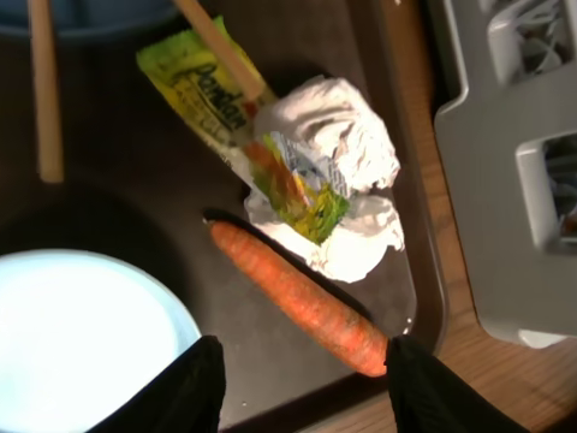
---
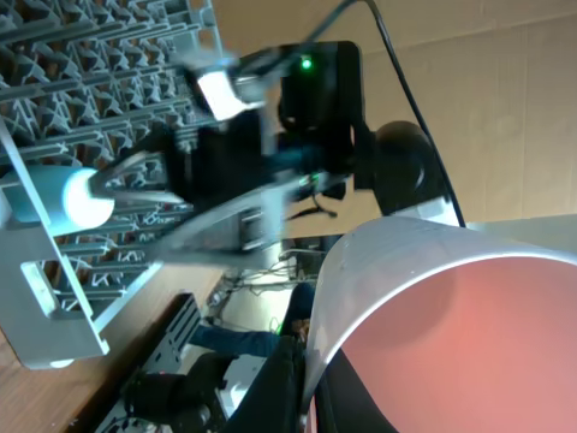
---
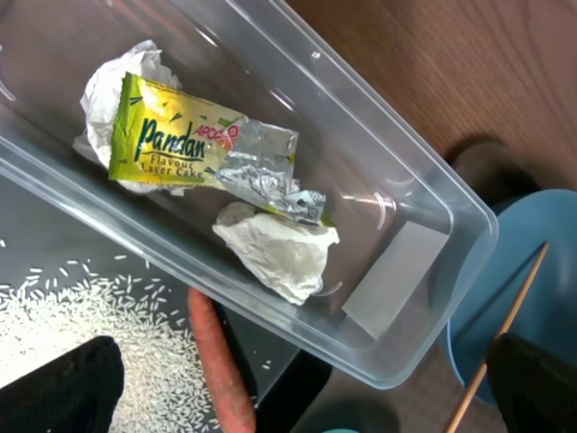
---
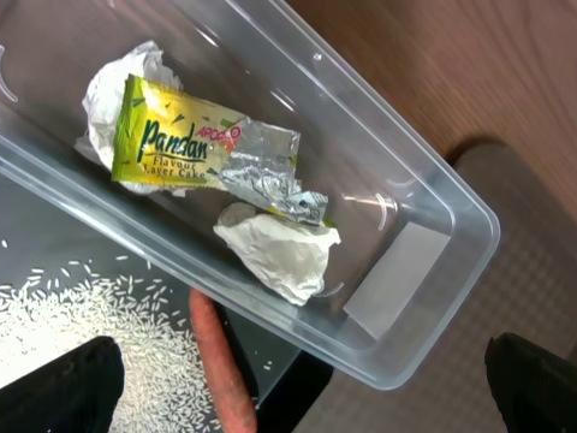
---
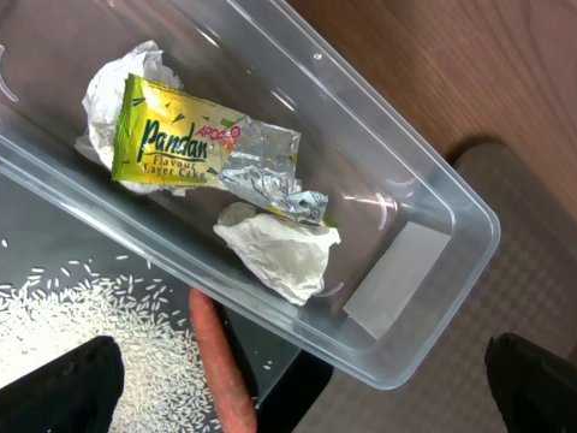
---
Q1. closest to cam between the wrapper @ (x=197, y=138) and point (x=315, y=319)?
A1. The wrapper @ (x=197, y=138) is nearer the lens.

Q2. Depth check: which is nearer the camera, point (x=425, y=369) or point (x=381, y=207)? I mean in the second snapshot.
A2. It looks like point (x=425, y=369) is nearer.

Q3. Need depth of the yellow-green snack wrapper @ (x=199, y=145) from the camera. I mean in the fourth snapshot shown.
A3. 23.6 centimeters or so.

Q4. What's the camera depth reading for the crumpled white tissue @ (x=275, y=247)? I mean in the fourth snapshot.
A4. Maybe 26.2 centimeters.

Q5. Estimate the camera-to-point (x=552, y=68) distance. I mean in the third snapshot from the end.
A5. Its depth is about 36.3 centimeters.

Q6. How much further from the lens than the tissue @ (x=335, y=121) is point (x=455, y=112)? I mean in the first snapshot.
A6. Point (x=455, y=112) is farther by 5.2 centimeters.

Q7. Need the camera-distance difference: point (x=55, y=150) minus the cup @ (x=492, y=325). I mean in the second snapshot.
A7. I'd say 23.3 centimeters.

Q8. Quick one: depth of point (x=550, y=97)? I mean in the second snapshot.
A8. The camera is 74.8 centimeters from point (x=550, y=97).

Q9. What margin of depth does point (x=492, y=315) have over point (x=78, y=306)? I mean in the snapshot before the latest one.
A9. It's 12.4 centimeters deeper.

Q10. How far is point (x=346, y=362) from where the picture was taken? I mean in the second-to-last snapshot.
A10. The depth is 22.5 centimeters.

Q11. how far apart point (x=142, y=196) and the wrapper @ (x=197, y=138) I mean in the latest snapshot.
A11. Looks like 6.1 centimeters.

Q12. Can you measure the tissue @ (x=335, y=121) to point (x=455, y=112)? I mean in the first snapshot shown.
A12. About 9.9 centimeters, straight-line.

